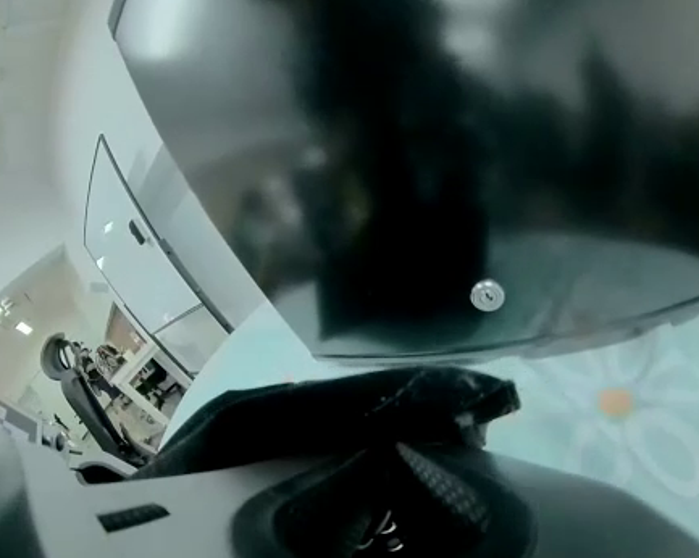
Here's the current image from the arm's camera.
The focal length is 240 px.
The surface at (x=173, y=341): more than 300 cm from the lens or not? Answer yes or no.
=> No
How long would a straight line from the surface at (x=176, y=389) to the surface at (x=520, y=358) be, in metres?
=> 3.31
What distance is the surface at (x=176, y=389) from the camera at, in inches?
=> 94
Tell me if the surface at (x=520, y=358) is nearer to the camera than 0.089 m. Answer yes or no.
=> No
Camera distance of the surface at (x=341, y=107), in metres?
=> 0.12
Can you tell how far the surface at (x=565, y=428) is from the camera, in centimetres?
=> 10
